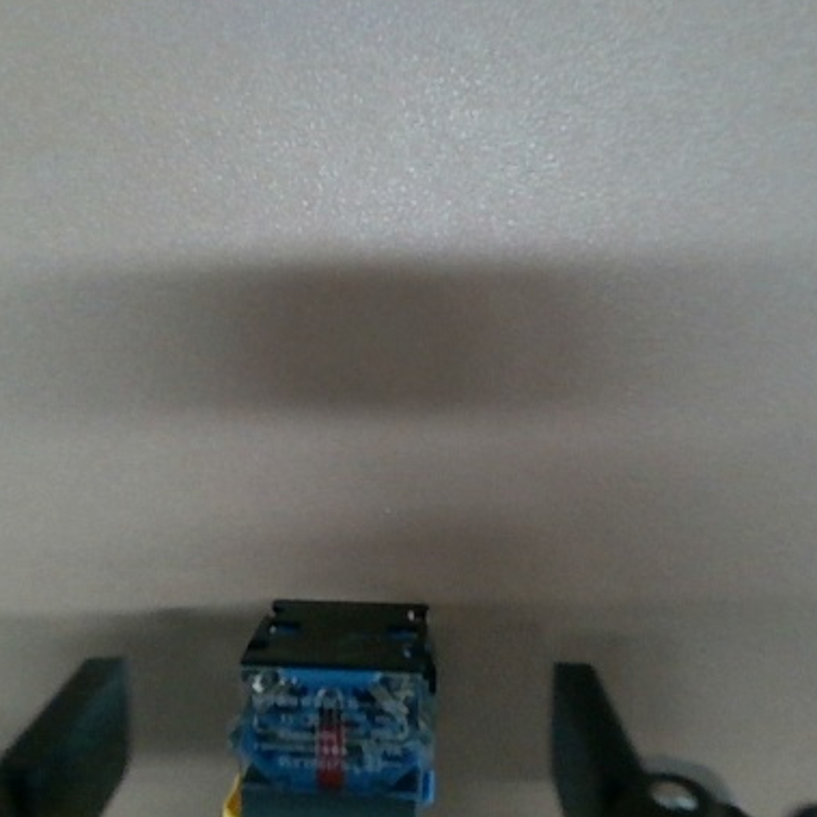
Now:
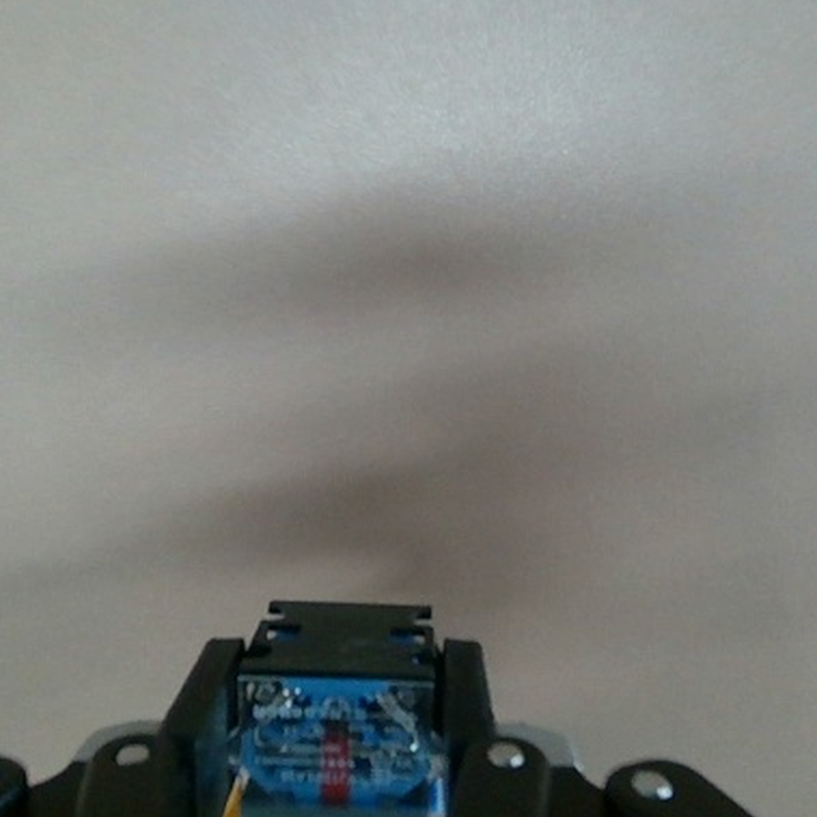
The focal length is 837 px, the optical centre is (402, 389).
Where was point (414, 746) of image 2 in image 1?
moved
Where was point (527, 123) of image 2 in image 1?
[596, 35]
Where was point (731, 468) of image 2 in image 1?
[799, 618]
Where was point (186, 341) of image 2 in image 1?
[24, 267]
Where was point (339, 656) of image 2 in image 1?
moved
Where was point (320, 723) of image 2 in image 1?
moved
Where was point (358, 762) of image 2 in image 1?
moved
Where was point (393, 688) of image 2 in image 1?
moved
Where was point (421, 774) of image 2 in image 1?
moved
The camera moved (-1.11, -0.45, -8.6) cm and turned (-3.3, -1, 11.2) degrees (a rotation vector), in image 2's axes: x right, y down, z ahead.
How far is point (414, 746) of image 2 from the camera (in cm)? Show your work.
In image 1: it moved, so can't triangulate
Depth by eye: about 13.9 cm
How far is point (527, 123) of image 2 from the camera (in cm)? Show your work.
In image 1: (596, 35)
Lens distortion: small
Corrected for the turn = (596, 35) rotated by (3.3, 1, -11.2) degrees = (537, -58)
Disparity in y = -58 - 123 = -181 px
Pixels from centre = -58 - 389 = -447 px
Depth = (focal length * move down - pixels from centre * move ahead) / disparity = (837 * (-0.45) - (-447) * (-8.6)) / (-181) = (-376.65 - 3844.2) / (-181) = -4220.85 / (-181) = 23.3 cm
